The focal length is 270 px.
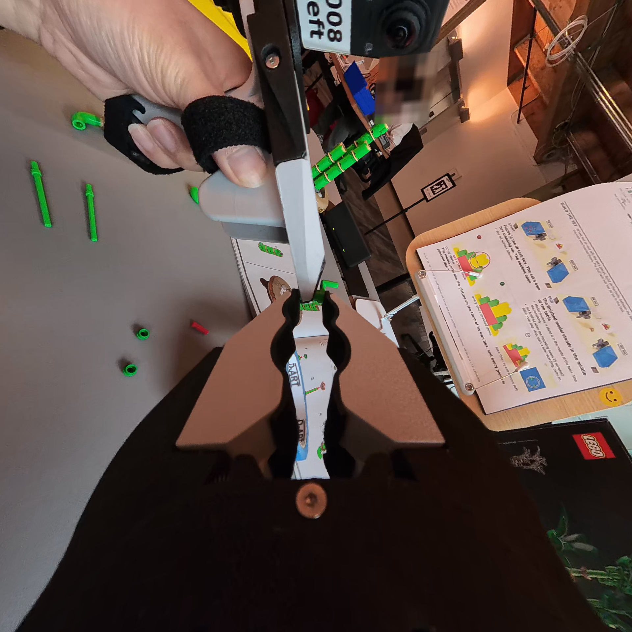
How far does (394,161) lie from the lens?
2.631 metres

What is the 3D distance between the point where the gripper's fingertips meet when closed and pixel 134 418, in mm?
142

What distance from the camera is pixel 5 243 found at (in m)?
0.154

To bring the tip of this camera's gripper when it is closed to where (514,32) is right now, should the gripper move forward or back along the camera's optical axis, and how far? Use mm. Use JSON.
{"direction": "forward", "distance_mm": 4724}

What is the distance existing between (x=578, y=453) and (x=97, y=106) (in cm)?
59.2

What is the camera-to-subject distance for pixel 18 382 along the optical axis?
13.8 cm

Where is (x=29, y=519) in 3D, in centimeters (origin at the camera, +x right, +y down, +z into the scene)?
(-13.5, 9.6, 12.5)

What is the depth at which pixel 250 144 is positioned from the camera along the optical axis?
11.9 centimetres

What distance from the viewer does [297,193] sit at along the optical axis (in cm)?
11.9

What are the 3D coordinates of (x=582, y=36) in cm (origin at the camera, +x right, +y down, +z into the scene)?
(314.4, -329.5, 312.8)

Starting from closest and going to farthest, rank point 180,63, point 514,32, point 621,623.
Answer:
1. point 180,63
2. point 621,623
3. point 514,32

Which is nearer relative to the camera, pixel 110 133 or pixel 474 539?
pixel 474 539

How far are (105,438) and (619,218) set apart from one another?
683 mm

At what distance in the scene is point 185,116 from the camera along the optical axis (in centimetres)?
11.6

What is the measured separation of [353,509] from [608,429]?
15.69 inches

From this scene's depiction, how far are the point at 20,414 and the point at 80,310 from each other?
0.211 ft

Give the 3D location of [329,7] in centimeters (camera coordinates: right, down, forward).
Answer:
(0.7, -16.7, 14.3)

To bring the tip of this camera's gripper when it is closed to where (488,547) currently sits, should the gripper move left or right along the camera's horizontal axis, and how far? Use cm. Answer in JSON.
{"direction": "right", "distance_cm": 3.0}

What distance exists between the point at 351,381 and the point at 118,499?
0.060m

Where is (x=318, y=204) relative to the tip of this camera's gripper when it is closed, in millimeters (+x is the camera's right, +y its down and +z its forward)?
(6, -175, 295)

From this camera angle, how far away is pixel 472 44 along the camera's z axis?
4.875 metres

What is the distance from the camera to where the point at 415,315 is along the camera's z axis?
4.032 meters

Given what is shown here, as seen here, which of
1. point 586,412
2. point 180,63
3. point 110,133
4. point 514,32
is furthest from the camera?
point 514,32

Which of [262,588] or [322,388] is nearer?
[262,588]

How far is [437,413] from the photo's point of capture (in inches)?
2.79

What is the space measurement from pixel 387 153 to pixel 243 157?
2.749m

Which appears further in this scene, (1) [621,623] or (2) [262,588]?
(1) [621,623]
